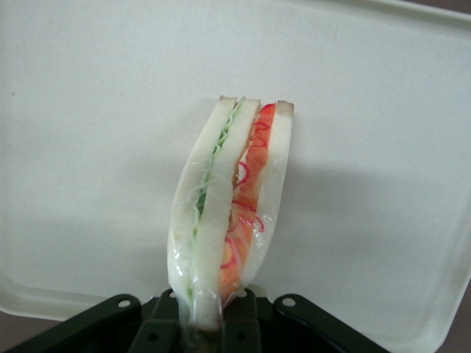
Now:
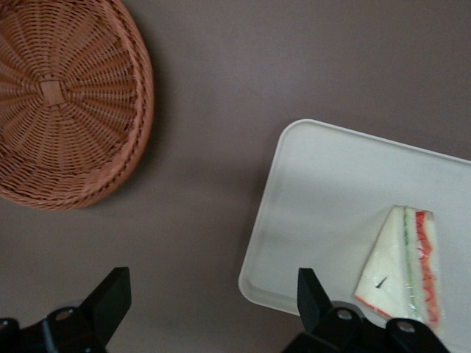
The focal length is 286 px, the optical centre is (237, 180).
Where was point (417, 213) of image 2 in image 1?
[264, 108]
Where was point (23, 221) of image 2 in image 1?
out of view
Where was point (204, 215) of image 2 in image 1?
out of view
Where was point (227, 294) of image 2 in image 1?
out of view
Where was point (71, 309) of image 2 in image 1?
on the gripper
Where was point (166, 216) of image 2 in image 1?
out of view
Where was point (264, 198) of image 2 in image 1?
out of view
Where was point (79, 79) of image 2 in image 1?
out of view
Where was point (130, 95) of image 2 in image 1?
out of view
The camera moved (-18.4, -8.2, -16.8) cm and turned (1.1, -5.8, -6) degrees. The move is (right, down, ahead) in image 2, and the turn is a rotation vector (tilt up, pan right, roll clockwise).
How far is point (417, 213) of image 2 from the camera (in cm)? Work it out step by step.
Same point in image 1: (264, 108)
Lens distortion: small
Corrected for the turn = (264, 108) rotated by (-1.1, 5.8, 6) degrees = (301, 117)
Shift in x = 301 - 417 = -116 px
Pixels from centre = 301 - 237 = 64 px
Depth = (focal length · move right - pixels from centre · move ahead) / shift = (286 · (-18.4) - 64 · (-16.8)) / (-116) = (-5262.4 - (-1075.2)) / (-116) = -4187.2 / (-116) = 36.1 cm
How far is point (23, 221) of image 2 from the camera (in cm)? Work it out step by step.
Same point in image 1: out of view, so can't triangulate
Depth ≈ 43.0 cm
